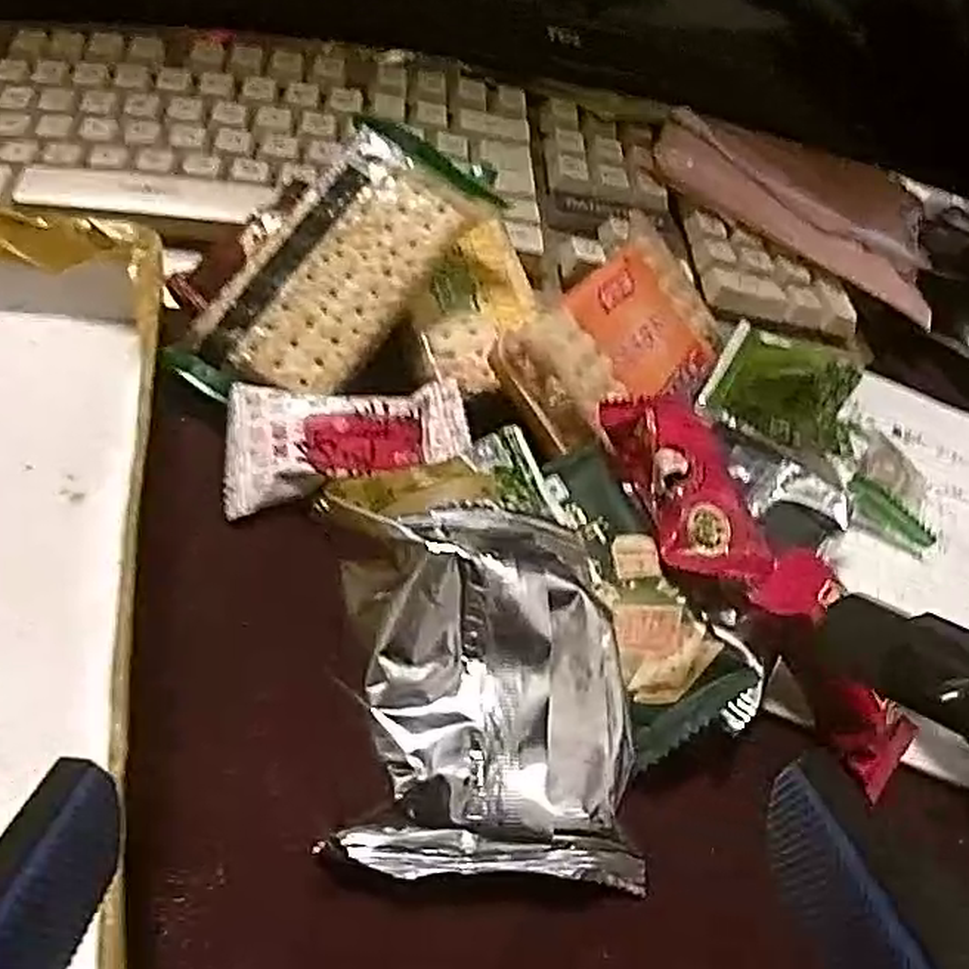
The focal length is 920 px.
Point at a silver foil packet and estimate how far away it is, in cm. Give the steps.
Position in the image: (494, 663)
Edge pixels: (485, 873), (507, 509)
Size in the image = sqrt((507 - 485)^2 + (873 - 509)^2) = 365 px
Real size ≈ 8.2 cm
Depth = focal length * real size / size in the image = 920 * 8.2 / 365 = 20.7 cm
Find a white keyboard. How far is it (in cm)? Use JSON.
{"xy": [173, 130], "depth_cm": 32.6}
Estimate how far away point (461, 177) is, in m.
0.275
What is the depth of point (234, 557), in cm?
23.5
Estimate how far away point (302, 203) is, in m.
0.264
